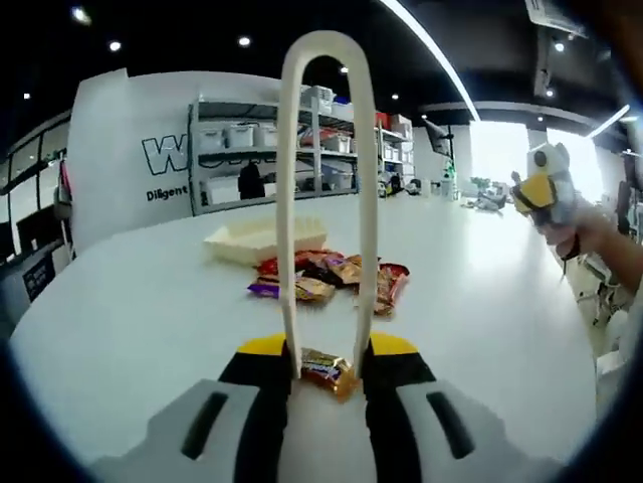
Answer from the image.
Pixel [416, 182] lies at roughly 154.7 centimetres from the camera.
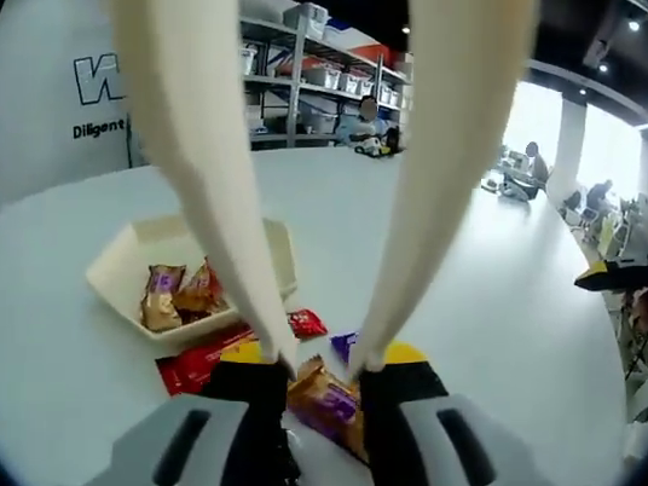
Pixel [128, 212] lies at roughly 34.7 centimetres from the camera.
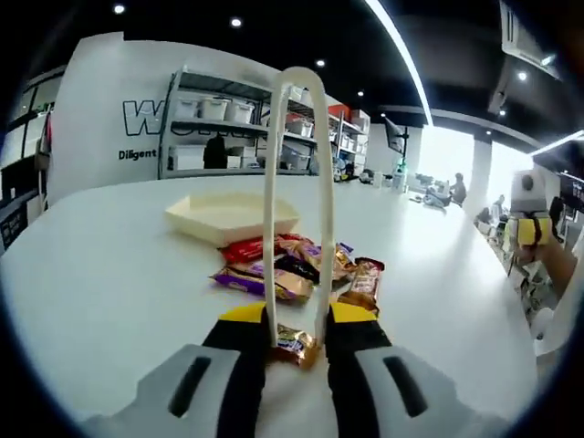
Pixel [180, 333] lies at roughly 9.5 centimetres from the camera.
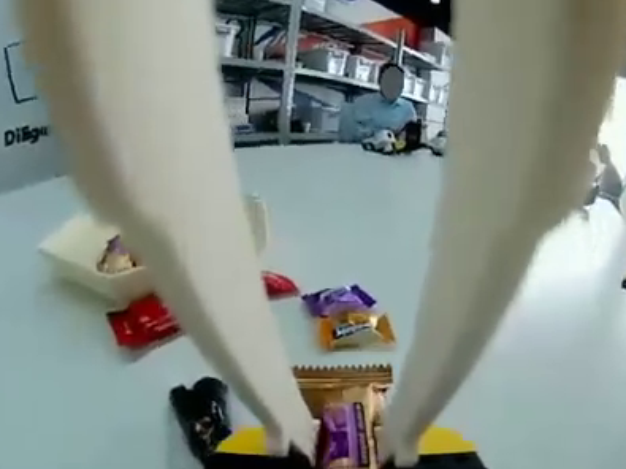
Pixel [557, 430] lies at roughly 11.2 centimetres from the camera.
